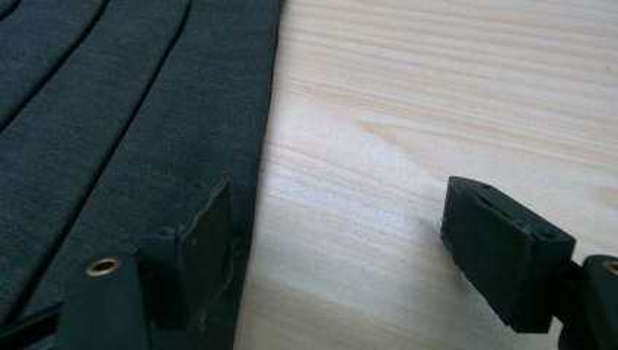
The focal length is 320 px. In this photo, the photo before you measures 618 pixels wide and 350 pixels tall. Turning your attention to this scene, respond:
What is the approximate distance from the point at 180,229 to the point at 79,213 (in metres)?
0.069

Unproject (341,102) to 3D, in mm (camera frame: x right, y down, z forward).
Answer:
(15, -31, 136)

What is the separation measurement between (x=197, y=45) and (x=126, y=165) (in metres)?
0.067

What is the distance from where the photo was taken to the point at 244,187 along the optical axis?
0.114m

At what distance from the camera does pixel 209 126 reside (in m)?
0.127

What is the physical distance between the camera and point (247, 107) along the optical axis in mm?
132

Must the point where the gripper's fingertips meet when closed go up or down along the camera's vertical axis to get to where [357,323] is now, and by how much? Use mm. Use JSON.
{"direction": "down", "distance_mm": 34}

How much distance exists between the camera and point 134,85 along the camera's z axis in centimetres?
13.7

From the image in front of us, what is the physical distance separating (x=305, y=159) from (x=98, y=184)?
2.99 inches

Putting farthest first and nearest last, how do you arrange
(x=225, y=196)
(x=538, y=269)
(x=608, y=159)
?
(x=608, y=159) > (x=225, y=196) > (x=538, y=269)

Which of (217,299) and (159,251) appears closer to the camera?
(159,251)

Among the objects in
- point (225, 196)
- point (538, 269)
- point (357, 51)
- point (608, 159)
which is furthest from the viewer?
point (357, 51)

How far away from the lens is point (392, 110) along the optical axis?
133mm

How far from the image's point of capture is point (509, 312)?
0.207 ft

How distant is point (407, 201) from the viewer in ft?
0.367

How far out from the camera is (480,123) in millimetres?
126

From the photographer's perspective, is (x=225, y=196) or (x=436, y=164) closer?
(x=225, y=196)

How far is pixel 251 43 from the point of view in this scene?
14.9 centimetres

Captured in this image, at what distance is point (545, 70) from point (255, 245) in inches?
5.63

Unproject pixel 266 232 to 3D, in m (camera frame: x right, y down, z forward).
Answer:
(-0.014, 0.019, 0.108)

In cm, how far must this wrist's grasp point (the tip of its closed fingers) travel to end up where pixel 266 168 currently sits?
2.9

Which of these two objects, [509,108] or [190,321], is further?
[509,108]

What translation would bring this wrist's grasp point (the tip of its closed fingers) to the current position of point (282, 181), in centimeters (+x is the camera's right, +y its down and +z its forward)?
(-1.9, -0.6, 0.6)

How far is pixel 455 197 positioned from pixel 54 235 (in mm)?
125

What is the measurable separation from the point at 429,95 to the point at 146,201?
0.393 ft

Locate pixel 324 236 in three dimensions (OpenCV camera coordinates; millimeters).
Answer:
(6, 21, 107)

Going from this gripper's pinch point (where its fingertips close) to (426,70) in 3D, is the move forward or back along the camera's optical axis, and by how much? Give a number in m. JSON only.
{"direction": "forward", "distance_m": 0.030}
